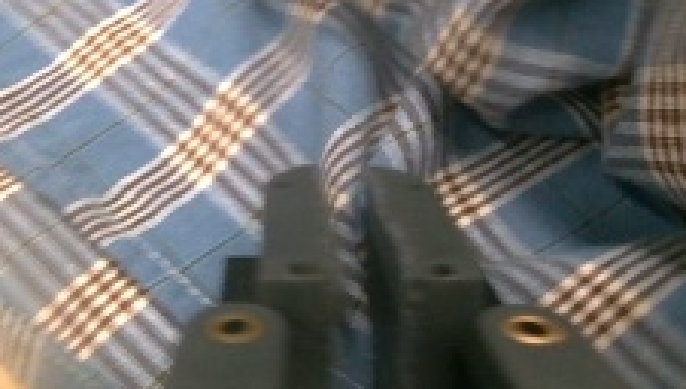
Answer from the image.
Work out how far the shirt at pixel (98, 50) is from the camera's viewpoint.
About 6 inches.
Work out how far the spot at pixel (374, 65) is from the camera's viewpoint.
About 5 inches.
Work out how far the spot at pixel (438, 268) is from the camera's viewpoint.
About 3 inches.
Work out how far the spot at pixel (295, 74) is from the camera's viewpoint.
About 5 inches.
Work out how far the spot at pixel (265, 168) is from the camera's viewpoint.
About 5 inches.
